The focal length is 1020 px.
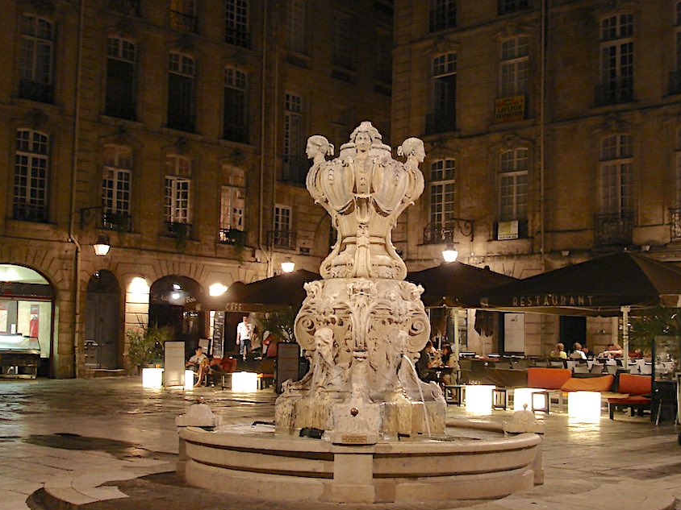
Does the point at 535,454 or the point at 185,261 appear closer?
the point at 535,454

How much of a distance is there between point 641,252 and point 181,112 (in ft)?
48.7

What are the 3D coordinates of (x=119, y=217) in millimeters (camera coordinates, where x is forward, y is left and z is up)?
(29978, 6456, 1112)

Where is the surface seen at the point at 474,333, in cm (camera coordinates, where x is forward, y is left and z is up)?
(2985, -394, -232)

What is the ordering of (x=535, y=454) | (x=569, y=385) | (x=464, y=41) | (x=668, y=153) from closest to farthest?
(x=535, y=454) → (x=569, y=385) → (x=668, y=153) → (x=464, y=41)

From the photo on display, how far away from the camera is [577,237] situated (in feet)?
92.2

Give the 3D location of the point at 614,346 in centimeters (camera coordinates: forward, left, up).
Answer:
(2498, -673, -224)

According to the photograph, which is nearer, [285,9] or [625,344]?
[625,344]

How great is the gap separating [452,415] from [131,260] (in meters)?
16.5

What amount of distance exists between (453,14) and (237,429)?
919 inches

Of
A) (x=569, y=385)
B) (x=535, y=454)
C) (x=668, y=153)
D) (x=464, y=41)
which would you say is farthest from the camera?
(x=464, y=41)

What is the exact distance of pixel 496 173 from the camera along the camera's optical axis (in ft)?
98.8

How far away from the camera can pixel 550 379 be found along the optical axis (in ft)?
61.9

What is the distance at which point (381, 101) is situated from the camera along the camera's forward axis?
38854 mm

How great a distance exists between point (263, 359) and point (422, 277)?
193 inches

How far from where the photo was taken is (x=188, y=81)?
32.6m

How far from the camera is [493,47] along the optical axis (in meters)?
30.6

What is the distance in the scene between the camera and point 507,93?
30.3 m

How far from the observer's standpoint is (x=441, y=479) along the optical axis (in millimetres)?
8092

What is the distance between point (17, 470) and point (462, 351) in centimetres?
2055

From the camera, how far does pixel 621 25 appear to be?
27.9m

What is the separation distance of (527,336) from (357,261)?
62.3ft
